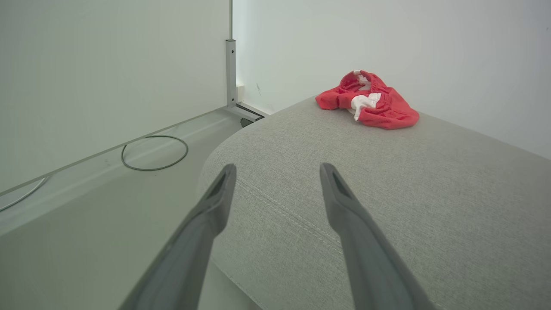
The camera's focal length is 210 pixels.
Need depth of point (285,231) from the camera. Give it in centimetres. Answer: Point (285,231) has a depth from the camera of 25.2 centimetres.
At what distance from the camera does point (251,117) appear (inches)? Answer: The distance from the camera to point (251,117) is 39.2 inches.
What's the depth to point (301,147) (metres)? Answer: Point (301,147) lies at roughly 0.325 metres from the camera.
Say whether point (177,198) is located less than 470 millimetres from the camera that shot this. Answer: no
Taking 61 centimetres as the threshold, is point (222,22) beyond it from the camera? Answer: yes
